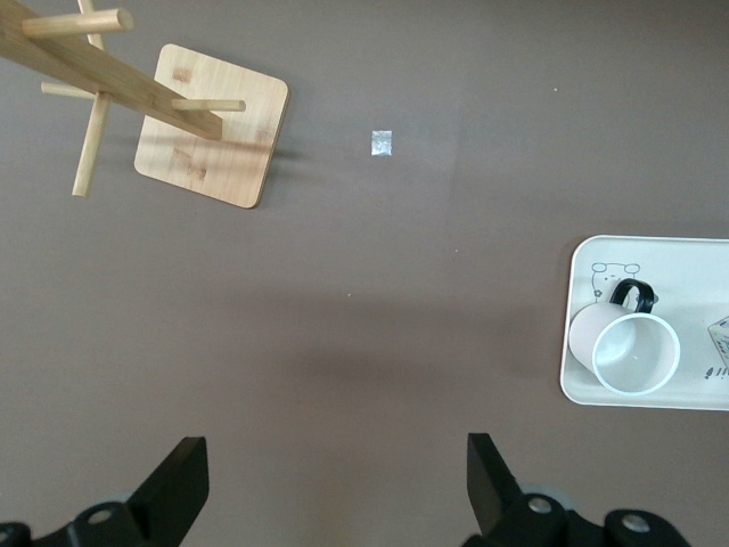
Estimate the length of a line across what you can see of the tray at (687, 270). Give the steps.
Actual size ≈ 22.0 cm
Edge pixels: (644, 406), (650, 237)
Size in the image = √((650 - 644)² + (406 - 237)²) = 169 px
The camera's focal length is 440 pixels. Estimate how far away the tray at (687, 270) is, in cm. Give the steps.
Distance = focal length × actual size / size in the image = 440 × 22.0 / 169 = 57.3 cm
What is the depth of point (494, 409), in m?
0.585
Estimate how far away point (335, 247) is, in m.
0.562
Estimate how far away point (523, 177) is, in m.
0.541
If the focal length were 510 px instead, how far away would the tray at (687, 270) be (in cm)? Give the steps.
Distance = focal length × actual size / size in the image = 510 × 22.0 / 169 = 66.4 cm
